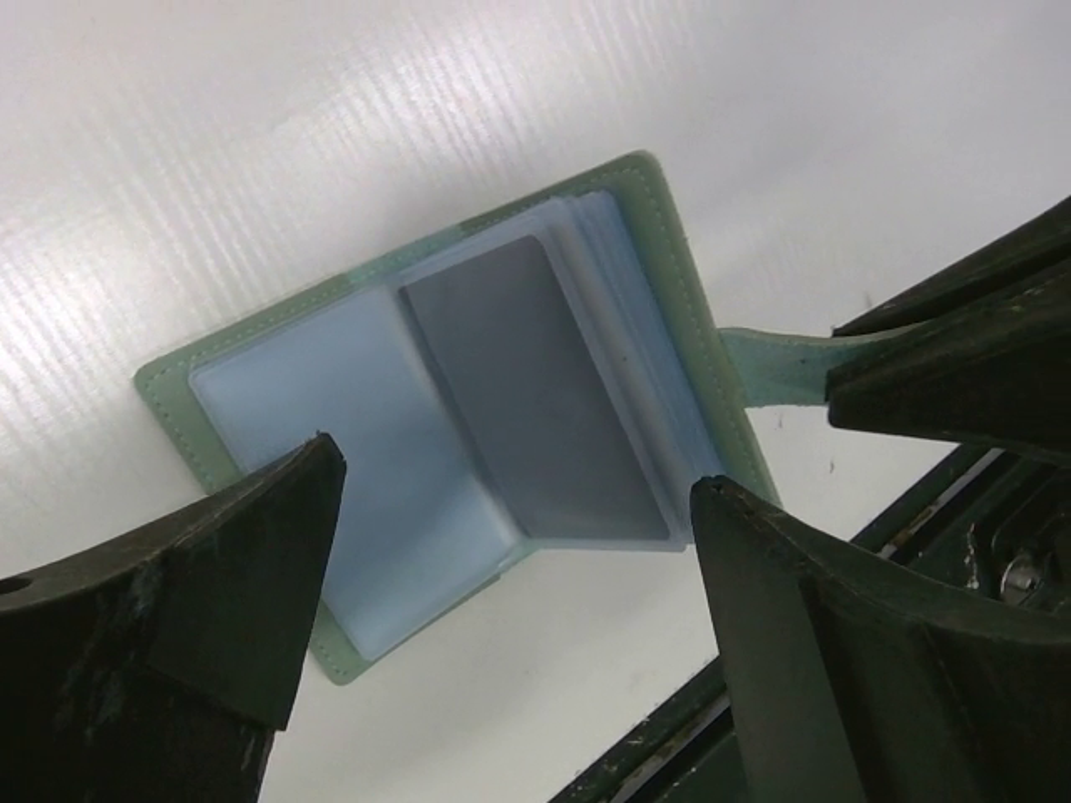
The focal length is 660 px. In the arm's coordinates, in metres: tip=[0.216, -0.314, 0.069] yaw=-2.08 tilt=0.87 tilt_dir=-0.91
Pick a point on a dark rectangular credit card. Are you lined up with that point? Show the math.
Dark rectangular credit card: pixel (527, 393)
Spot straight below the gripper: (446, 457)
Gap right in the picture ≈ 0.014 m
Gap up in the picture ≈ 0.020 m
Picture right, in the arm's axes = (cos(yaw), sin(yaw)) = (cos(-2.08), sin(-2.08)) = (-0.487, -0.873)
Picture up, in the arm's axes = (-sin(yaw), cos(yaw)) = (0.873, -0.487)
Move = gap right × picture right + gap up × picture up = 0.014 × (-0.487, -0.873) + 0.020 × (0.873, -0.487) = (0.011, -0.022) m
New position = tip + move = (0.216, -0.314) + (0.011, -0.022) = (0.227, -0.336) m
Distance to move = √(0.011² + (-0.022)²) = 0.025 m
Lined up (within 0.02 m)? 0.025 ≥ 0.02, so no
